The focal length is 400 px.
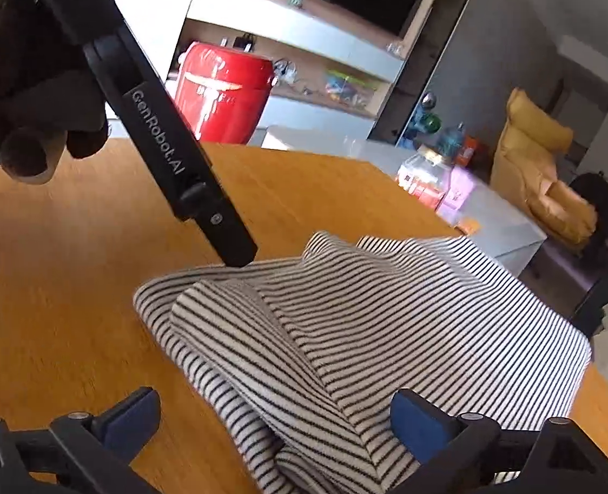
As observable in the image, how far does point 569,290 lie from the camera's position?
246.6cm

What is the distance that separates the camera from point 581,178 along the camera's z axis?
3.010 meters

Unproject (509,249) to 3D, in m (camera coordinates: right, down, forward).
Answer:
(0.571, -0.007, 1.020)

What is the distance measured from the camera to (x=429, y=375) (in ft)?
0.636

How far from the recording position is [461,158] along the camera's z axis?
4.293 metres

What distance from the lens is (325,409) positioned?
0.483 ft

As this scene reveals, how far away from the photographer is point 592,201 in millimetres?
2887

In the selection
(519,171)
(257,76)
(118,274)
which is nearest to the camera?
(118,274)

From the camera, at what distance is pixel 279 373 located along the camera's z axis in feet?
0.488

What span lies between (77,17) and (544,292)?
101.57 inches

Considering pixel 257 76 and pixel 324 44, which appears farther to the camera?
pixel 324 44

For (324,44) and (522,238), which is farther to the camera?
(324,44)

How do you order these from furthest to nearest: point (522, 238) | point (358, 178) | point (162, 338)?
point (522, 238)
point (358, 178)
point (162, 338)

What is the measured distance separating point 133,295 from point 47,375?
66mm

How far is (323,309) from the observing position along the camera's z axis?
0.209 meters

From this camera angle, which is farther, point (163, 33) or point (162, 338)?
point (163, 33)

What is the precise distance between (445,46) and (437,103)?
2.112 feet

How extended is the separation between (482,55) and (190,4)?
295.4 cm

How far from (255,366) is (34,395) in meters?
0.093

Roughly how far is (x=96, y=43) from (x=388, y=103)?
3093 mm

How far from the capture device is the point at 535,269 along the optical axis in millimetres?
2413

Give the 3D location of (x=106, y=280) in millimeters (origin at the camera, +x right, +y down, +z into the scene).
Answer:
(-106, 16, 199)

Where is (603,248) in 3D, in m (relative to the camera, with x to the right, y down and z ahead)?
(3.065, -0.106, 3.298)
